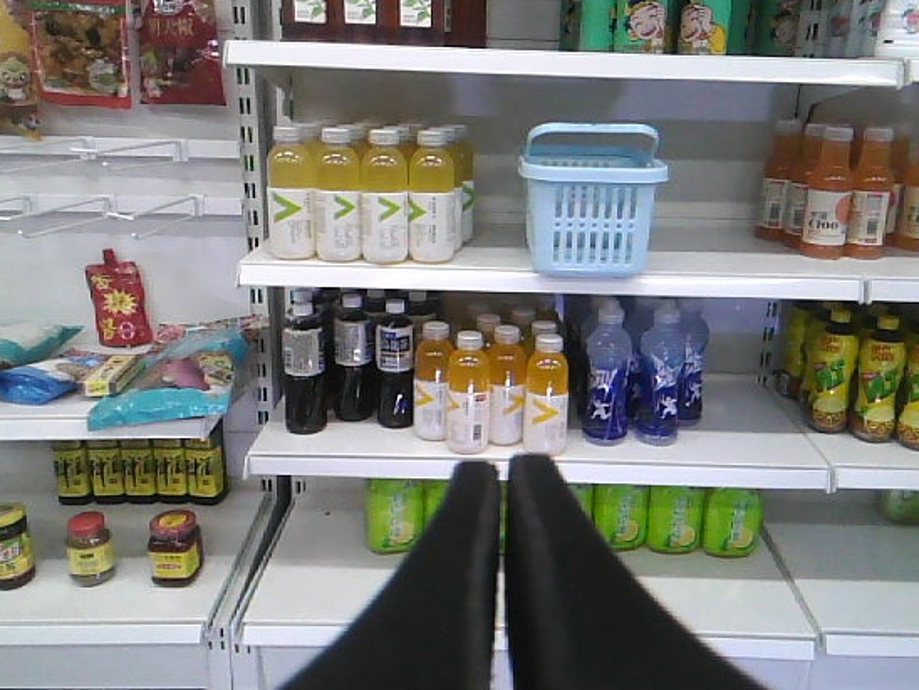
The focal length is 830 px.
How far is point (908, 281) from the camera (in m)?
1.178
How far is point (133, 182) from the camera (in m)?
1.453
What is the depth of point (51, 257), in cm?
148.6
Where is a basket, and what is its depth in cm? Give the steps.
Location: (591, 193)
Edge pixels: (527, 199), (653, 199)
Apparent span = 653 - 527 = 126 px
Real span ≈ 16.7 cm
Distance = focal length × real span / apparent span = 830 × 16.7 / 126 = 110.0 cm
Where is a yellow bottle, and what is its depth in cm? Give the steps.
Location: (508, 365)
Edge pixels: (507, 324), (509, 443)
Apparent span = √((509 - 507)² + (443 - 324)²) = 119 px
Real span ≈ 18.7 cm
Distance = focal length × real span / apparent span = 830 × 18.7 / 119 = 130.4 cm
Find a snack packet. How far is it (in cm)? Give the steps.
Location: (118, 291)
Edge pixels: (95, 302), (144, 292)
Apparent span = √((144 - 95)² + (302 - 292)²) = 50 px
Real span ≈ 8.6 cm
Distance = focal length × real span / apparent span = 830 × 8.6 / 50 = 142.8 cm
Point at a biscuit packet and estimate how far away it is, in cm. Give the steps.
Location: (76, 0)
Edge pixels: (32, 37), (126, 33)
Apparent span = √((126 - 32)² + (37 - 33)²) = 94 px
Real span ≈ 14.3 cm
Distance = focal length × real span / apparent span = 830 × 14.3 / 94 = 126.3 cm
